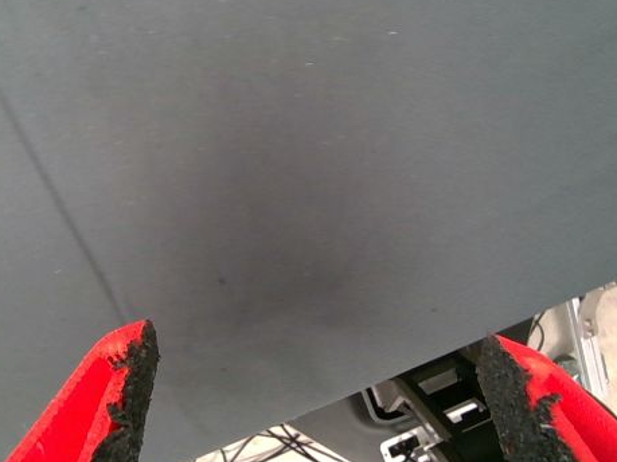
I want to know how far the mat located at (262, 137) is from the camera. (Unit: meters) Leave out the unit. 0.224
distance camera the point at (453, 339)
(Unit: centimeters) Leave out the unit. 27.7
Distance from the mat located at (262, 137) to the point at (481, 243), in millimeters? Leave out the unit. 121
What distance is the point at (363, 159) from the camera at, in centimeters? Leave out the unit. 23.7
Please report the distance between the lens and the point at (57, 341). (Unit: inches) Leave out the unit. 9.1
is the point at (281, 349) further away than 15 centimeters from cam yes
